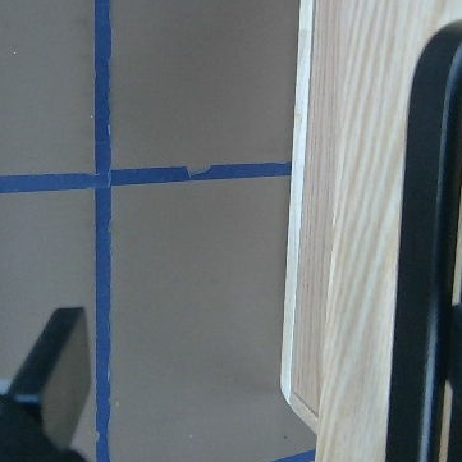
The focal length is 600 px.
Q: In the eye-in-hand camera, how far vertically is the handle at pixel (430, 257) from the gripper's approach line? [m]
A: 0.025 up
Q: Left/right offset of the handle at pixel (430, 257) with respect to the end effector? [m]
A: 0.036 to the right
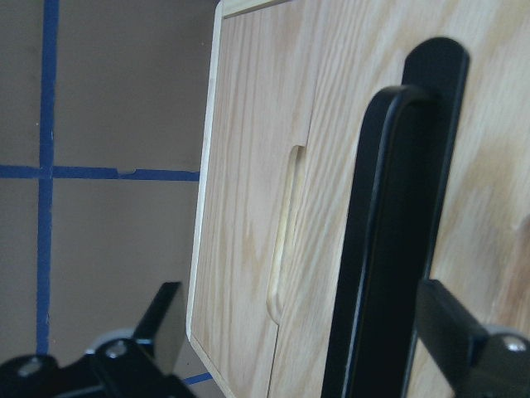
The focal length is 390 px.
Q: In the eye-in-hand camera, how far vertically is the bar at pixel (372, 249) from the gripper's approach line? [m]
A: 0.020 up
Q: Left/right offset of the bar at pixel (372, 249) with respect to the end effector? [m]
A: 0.028 to the right
